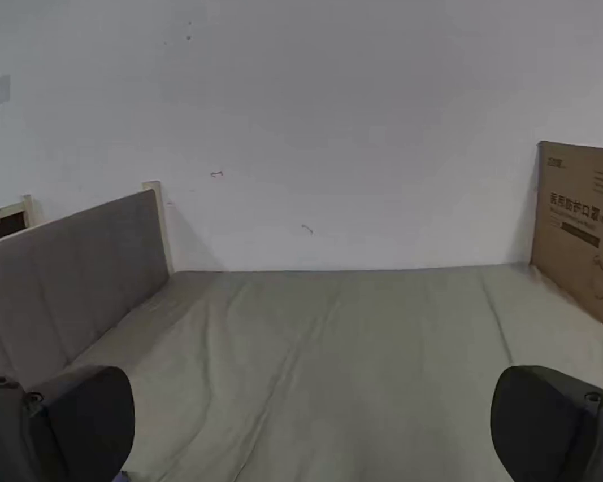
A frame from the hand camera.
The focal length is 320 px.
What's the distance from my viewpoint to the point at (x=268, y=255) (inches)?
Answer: 49.2 in.
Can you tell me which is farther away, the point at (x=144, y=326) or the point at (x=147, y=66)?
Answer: The point at (x=147, y=66).
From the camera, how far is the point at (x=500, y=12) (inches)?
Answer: 32.9 in.
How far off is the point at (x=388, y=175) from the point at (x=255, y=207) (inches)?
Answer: 19.9 in.
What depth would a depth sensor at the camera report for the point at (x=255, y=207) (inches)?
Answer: 47.2 in.
